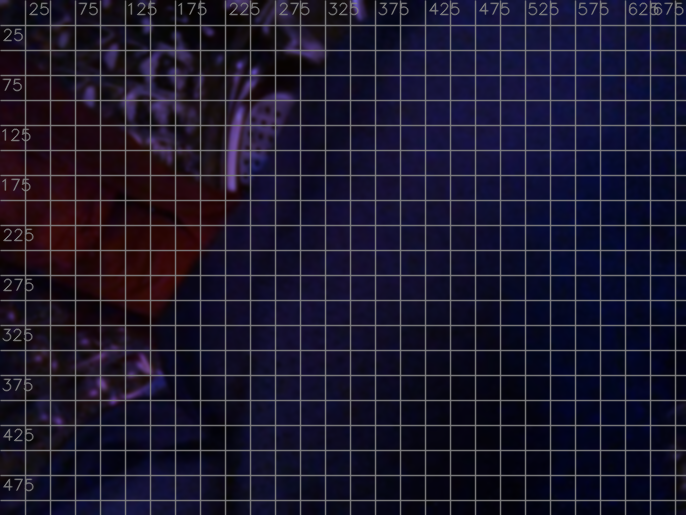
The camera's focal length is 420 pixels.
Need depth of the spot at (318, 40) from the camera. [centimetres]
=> Roughly 36.0 cm.
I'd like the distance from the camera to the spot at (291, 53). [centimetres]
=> Roughly 36.0 cm.
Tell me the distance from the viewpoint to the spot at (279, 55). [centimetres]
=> Roughly 35.9 cm.
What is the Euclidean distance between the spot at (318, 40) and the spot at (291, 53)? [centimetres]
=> Roughly 2.7 cm.
